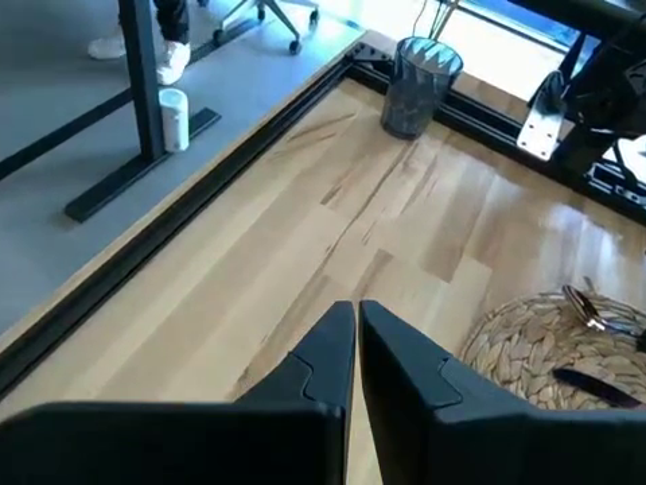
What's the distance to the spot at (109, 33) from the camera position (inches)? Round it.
That's 84 in.
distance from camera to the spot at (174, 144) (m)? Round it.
I'd say 1.66 m.
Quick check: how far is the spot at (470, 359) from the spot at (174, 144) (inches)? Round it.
Approximately 59 in.
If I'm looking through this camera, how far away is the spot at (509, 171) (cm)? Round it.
Approximately 63 cm.
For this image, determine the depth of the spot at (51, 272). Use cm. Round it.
Around 130 cm.
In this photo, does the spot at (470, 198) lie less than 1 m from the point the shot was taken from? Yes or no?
Yes
